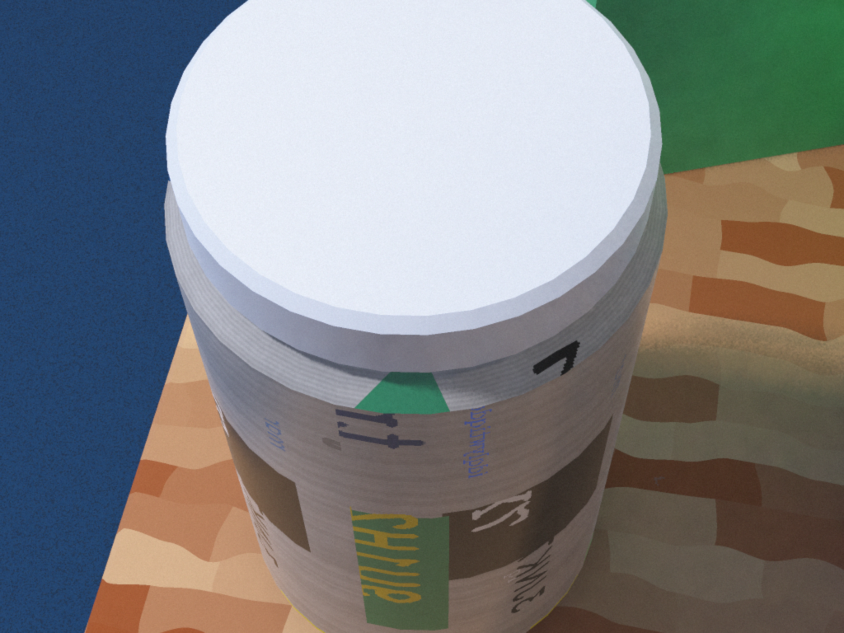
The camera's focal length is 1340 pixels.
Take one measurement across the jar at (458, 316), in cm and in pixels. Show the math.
Physical size ≈ 7.6 cm
Edges: (189, 316), (645, 316)
Size in pixels = 645 − 189 = 456 px
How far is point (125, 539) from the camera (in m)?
0.337
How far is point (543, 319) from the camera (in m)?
0.199
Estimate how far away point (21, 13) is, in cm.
132.2
